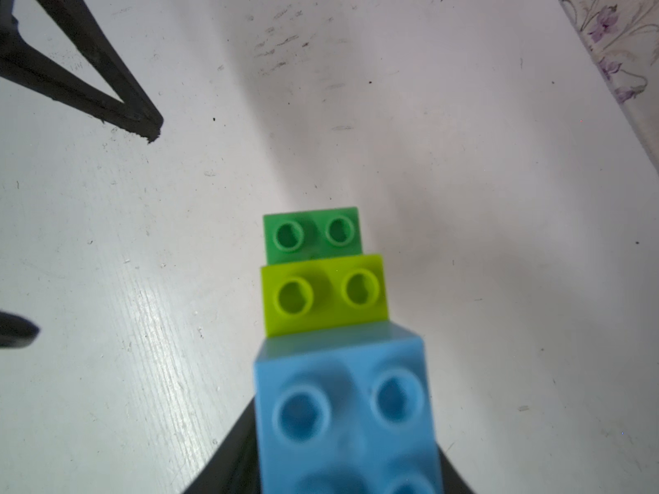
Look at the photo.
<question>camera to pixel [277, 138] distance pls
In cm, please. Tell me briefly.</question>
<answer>From where the picture was taken, pixel [277, 138] is about 24.0 cm away.</answer>
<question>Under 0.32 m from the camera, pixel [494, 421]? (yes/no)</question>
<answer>yes</answer>
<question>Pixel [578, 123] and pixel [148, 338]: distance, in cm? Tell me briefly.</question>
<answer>distance from pixel [578, 123] to pixel [148, 338] is roughly 39.9 cm</answer>
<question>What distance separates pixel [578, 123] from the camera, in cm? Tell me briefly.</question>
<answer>From the lens, pixel [578, 123] is about 24.4 cm away.</answer>
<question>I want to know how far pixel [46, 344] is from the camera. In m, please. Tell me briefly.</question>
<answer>Pixel [46, 344] sits 0.219 m from the camera.</answer>
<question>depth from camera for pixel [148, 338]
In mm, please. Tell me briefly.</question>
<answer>In camera coordinates, pixel [148, 338] has a depth of 220 mm.</answer>
